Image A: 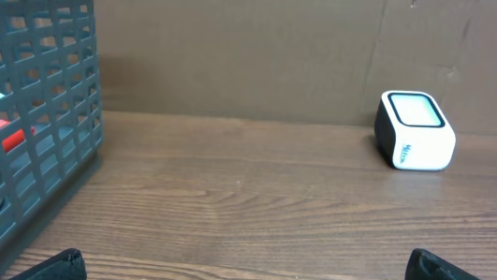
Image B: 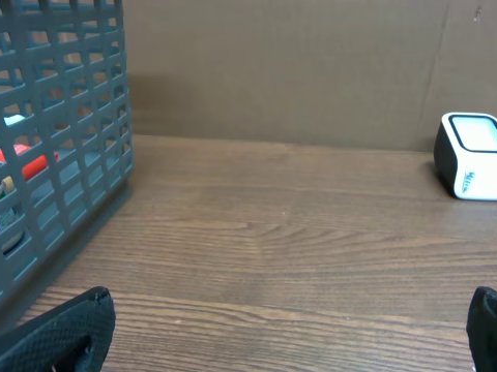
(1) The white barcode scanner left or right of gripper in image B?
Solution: Right.
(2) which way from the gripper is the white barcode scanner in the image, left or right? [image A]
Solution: Right.
